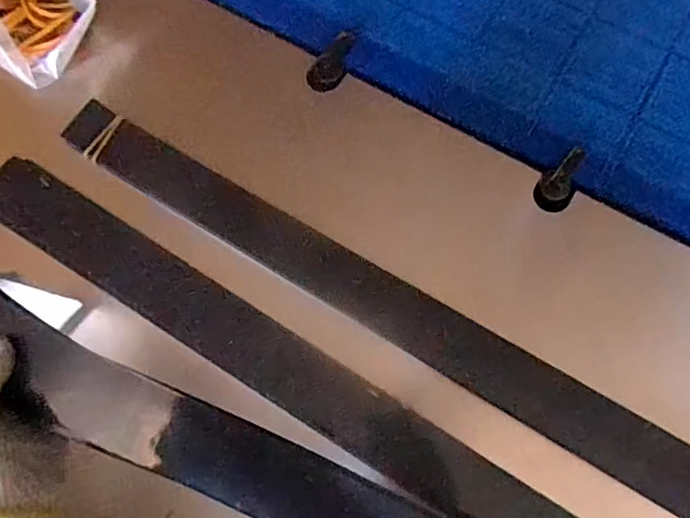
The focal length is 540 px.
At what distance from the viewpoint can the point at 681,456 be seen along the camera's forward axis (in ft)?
1.62

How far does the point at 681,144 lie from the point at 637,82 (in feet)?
0.28

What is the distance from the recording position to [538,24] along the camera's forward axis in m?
0.63

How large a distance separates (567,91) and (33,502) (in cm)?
61.6

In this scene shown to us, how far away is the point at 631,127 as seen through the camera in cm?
57.6

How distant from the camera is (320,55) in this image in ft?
1.99

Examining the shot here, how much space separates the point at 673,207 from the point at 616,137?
0.10m

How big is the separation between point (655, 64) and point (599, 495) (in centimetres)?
47.0

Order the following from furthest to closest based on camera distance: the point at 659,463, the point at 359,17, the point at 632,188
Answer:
the point at 359,17, the point at 632,188, the point at 659,463

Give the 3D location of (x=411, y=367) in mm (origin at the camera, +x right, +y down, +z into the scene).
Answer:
(69, 111, 548)

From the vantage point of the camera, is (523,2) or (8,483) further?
(523,2)

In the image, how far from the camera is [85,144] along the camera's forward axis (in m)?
0.59

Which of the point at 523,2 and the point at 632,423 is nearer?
the point at 632,423

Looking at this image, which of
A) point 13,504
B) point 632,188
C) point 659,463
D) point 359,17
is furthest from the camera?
point 359,17

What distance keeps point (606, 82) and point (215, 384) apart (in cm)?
56.5

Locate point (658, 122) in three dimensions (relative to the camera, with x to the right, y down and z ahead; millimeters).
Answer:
(346, -151, 576)

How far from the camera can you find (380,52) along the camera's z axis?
0.61 meters

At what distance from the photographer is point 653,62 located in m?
0.60

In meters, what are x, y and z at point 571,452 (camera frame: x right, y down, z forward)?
(0.215, 0.183, 0.500)

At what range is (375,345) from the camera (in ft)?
1.81

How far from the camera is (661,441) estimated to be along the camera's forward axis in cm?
49.7

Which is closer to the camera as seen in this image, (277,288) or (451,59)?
(277,288)

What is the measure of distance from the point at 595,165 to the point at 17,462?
0.57 metres
